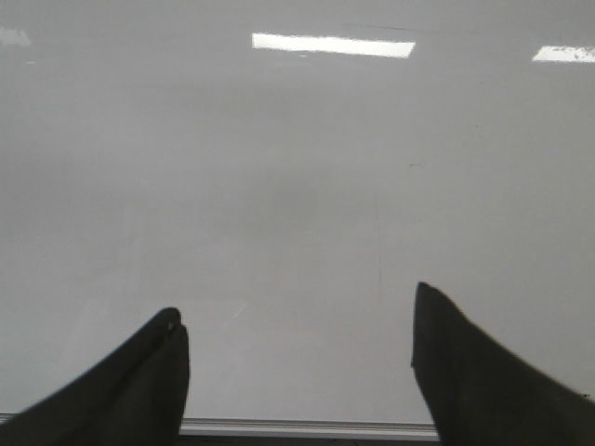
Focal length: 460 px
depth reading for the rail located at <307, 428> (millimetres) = 423
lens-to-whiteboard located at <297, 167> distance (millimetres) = 355
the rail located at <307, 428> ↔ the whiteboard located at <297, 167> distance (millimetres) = 244
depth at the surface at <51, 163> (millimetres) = 357
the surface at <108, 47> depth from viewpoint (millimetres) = 334
